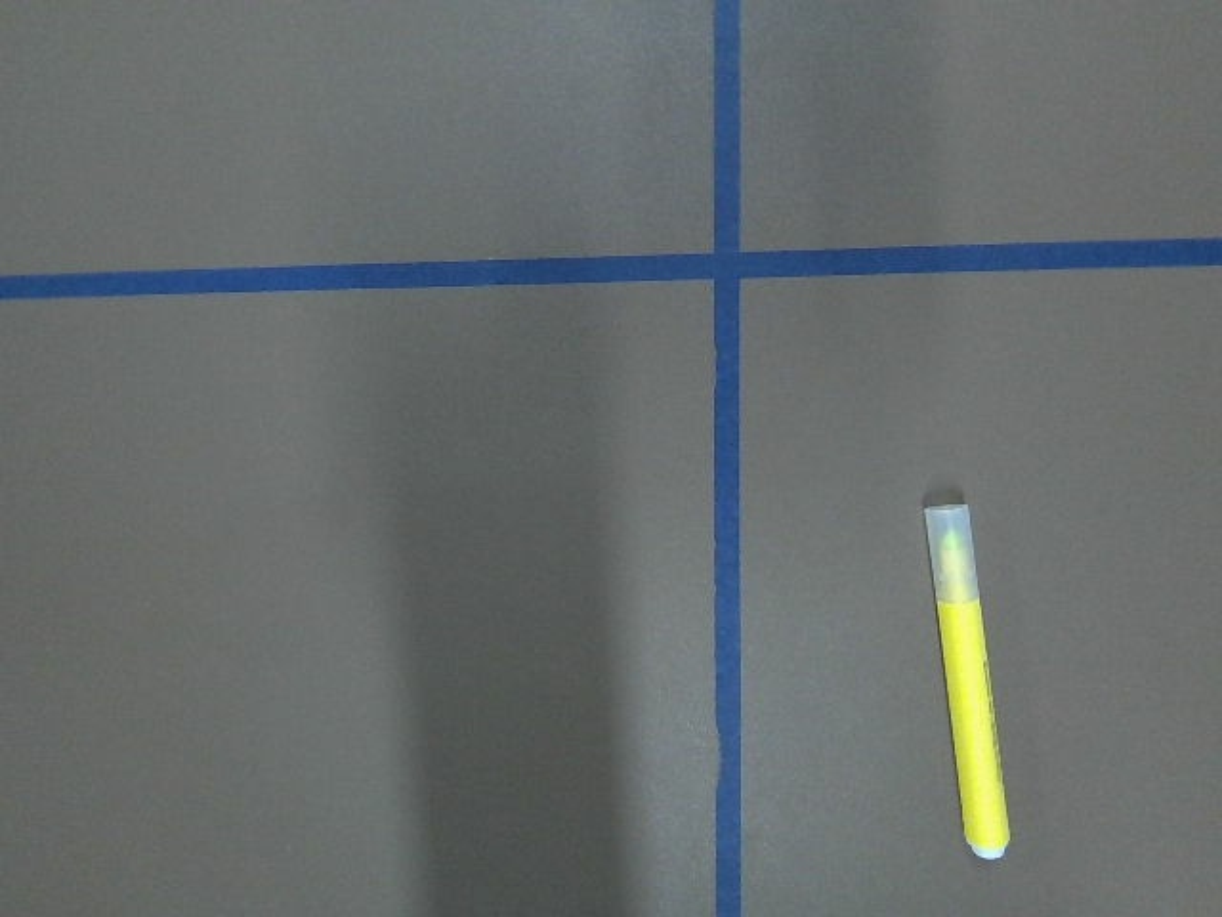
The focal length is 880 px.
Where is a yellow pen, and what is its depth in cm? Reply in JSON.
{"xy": [948, 524], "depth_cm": 33.1}
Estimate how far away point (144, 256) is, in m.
0.369
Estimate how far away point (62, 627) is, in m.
0.381
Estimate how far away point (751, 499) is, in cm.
34.7
